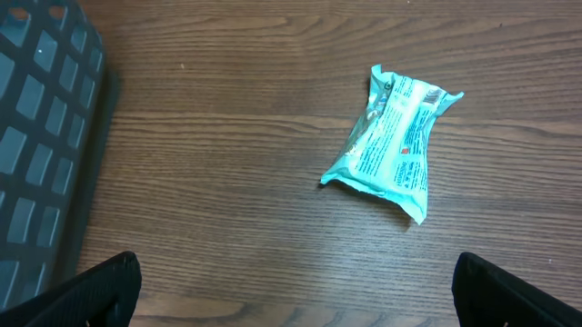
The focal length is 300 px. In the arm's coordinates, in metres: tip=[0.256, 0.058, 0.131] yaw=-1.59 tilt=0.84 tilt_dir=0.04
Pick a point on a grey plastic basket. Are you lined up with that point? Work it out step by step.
Grey plastic basket: pixel (59, 87)
Going straight down, the gripper lands at: (302, 277)
Offset right in the picture ≈ -0.167 m
Offset up in the picture ≈ 0.120 m
Picture right, in the arm's axes = (cos(yaw), sin(yaw)) = (cos(-1.59), sin(-1.59)) = (-0.019, -1.000)
Picture up, in the arm's axes = (-sin(yaw), cos(yaw)) = (1.000, -0.019)
Move = offset right × picture right + offset up × picture up = -0.167 × (-0.019, -1.000) + 0.120 × (1.000, -0.019) = (0.123, 0.165) m
Target = tip + move = (0.256, 0.058) + (0.123, 0.165) = (0.379, 0.223) m
Distance to move = √(0.123² + 0.165²) = 0.206 m
Lined up (within 0.02 m)? 0.206 ≥ 0.02, so no
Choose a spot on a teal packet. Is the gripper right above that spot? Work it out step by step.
Teal packet: pixel (380, 166)
Going straight down, the gripper lands at: (302, 277)
Offset right in the picture ≈ 0.060 m
Offset up in the picture ≈ 0.078 m
Picture right, in the arm's axes = (cos(yaw), sin(yaw)) = (cos(-1.59), sin(-1.59)) = (-0.019, -1.000)
Picture up, in the arm's axes = (-sin(yaw), cos(yaw)) = (1.000, -0.019)
Move = offset right × picture right + offset up × picture up = 0.060 × (-0.019, -1.000) + 0.078 × (1.000, -0.019) = (0.077, -0.061) m
Target = tip + move = (0.256, 0.058) + (0.077, -0.061) = (0.333, -0.003) m
Distance to move = √(0.077² + (-0.061)²) = 0.098 m
Lined up (within 0.02 m)? 0.098 ≥ 0.02, so no
